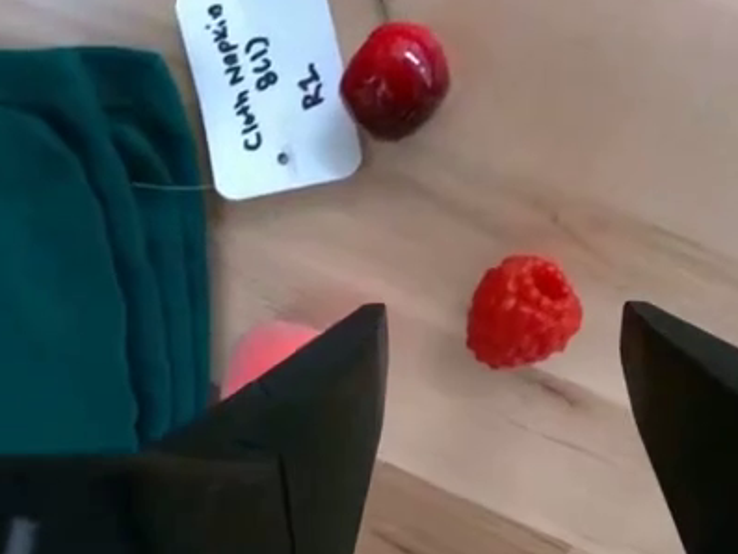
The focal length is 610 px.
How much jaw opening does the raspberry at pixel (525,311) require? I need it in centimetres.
Approx. 2.5 cm
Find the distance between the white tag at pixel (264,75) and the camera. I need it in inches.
Approx. 5.5 in
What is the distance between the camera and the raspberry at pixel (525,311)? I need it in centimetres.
Approx. 12.6 cm
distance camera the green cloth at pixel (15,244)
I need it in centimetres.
Approx. 15.1 cm
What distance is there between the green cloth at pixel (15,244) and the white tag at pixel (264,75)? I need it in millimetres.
Approx. 79 mm
